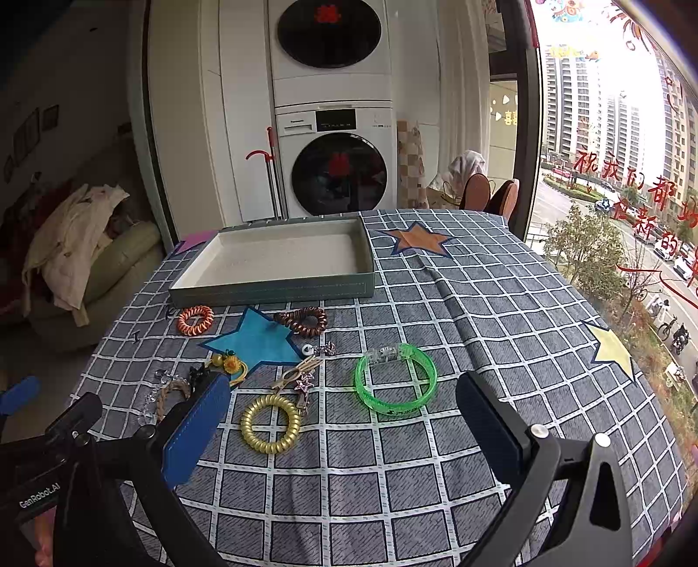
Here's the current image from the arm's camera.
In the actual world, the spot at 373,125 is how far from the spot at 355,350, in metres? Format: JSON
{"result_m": 1.268}
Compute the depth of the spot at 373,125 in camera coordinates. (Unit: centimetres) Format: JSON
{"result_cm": 113.5}
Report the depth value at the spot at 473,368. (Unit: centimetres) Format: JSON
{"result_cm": 23.7}
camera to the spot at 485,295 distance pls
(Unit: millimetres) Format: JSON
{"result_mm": 326}
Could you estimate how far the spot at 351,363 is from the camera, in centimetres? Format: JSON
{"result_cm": 25.6}
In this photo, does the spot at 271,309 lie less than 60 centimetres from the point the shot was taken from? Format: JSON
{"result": true}
